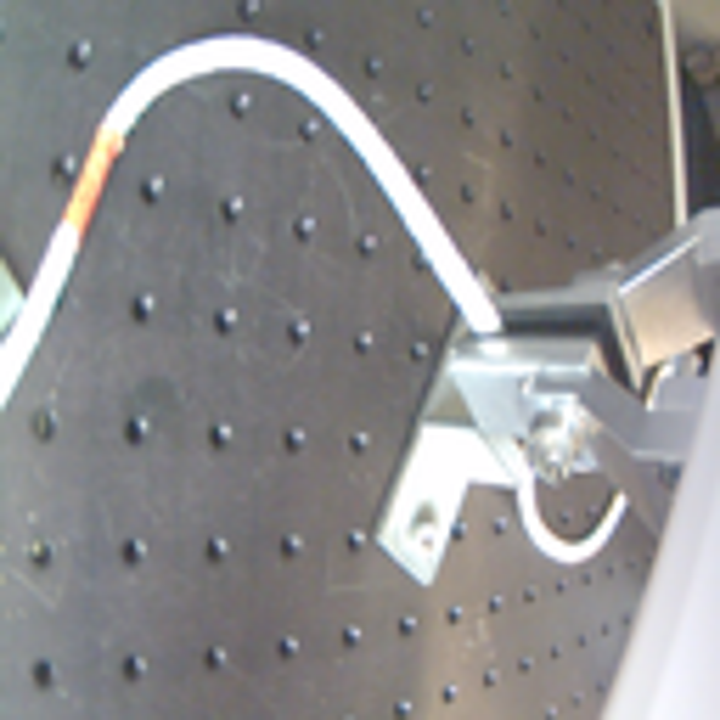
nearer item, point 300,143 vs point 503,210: Point 300,143
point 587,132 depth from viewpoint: 28.4 centimetres
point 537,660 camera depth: 25.2 centimetres
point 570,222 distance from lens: 27.0 centimetres
